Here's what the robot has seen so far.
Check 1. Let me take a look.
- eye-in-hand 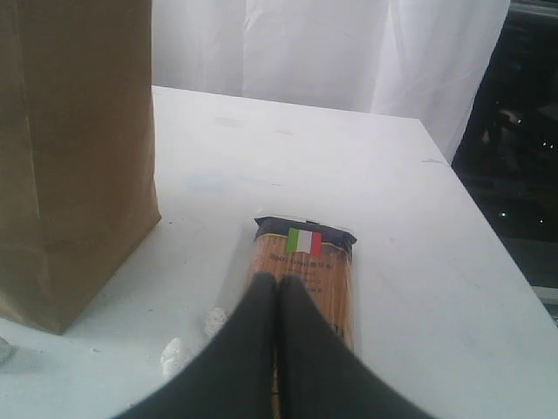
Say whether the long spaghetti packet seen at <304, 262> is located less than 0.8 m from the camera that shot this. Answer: Yep
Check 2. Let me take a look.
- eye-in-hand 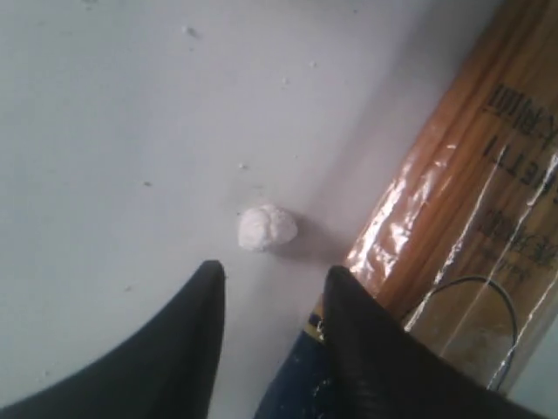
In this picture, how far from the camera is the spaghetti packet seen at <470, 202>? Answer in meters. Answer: The camera sees the spaghetti packet seen at <470, 202> at a depth of 0.140 m.
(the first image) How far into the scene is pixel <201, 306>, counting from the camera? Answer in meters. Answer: Pixel <201, 306> lies at roughly 0.324 m from the camera.
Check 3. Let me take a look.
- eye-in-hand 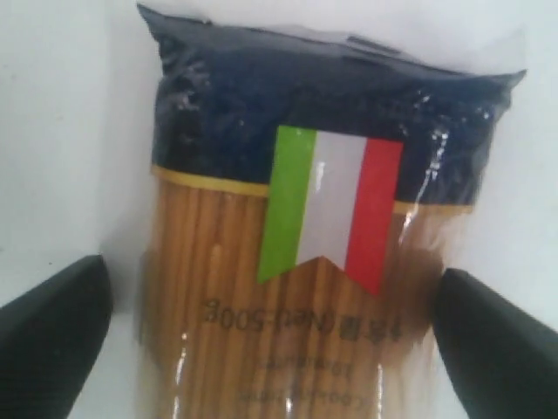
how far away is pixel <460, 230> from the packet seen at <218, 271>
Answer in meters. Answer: The 3D distance between the packet seen at <218, 271> and pixel <460, 230> comes to 0.076 m.
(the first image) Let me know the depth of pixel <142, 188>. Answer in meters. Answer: The z-distance from the camera to pixel <142, 188> is 0.351 m.
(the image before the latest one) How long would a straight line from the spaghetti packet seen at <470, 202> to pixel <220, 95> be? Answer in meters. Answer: The vector from the spaghetti packet seen at <470, 202> to pixel <220, 95> has a length of 0.090 m.
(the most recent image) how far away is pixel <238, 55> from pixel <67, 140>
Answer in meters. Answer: As the crow flies, pixel <67, 140> to pixel <238, 55> is 0.056 m.
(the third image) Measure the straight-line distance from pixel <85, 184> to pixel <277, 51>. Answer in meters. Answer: The 3D distance between pixel <85, 184> and pixel <277, 51> comes to 0.065 m.
